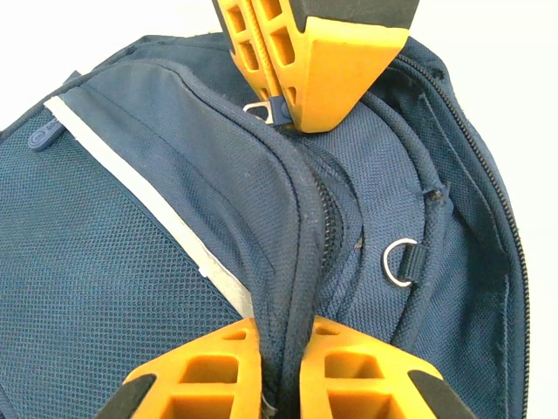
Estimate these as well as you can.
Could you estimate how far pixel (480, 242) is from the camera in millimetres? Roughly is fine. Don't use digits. one hundred twenty-three millimetres
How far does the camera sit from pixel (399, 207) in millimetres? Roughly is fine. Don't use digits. one hundred ten millimetres
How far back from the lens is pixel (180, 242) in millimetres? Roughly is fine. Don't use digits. one hundred sixteen millimetres
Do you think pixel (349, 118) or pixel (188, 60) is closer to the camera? pixel (349, 118)
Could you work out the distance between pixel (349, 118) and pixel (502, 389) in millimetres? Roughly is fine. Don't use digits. one hundred six millimetres
